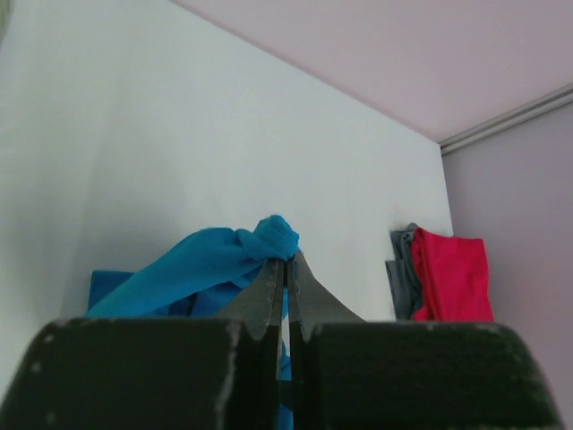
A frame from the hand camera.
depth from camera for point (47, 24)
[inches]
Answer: 14.5 inches.
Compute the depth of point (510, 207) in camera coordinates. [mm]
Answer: 728 millimetres.
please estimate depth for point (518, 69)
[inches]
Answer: 24.1 inches.
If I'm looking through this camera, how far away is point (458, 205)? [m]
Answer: 0.822 metres.
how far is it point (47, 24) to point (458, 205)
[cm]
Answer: 82.3 centimetres.
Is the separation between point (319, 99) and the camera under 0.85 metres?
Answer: Yes.
